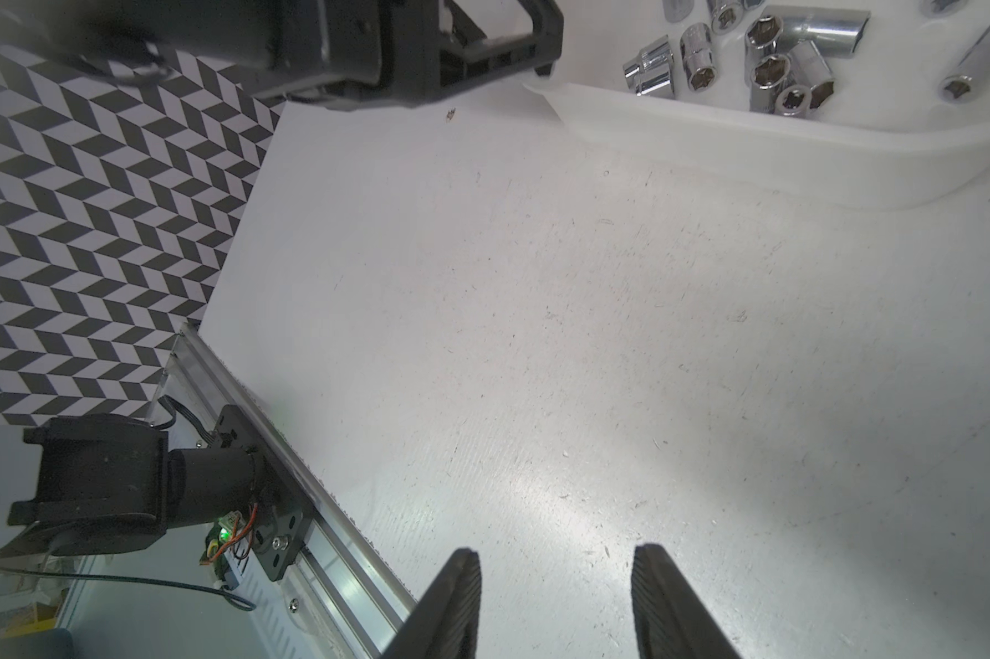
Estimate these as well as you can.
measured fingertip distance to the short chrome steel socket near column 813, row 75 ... 23.8cm
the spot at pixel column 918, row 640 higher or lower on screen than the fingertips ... lower
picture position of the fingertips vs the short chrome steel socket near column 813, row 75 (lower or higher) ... lower
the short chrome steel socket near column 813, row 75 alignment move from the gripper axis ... 13.6cm right, then 11.6cm up
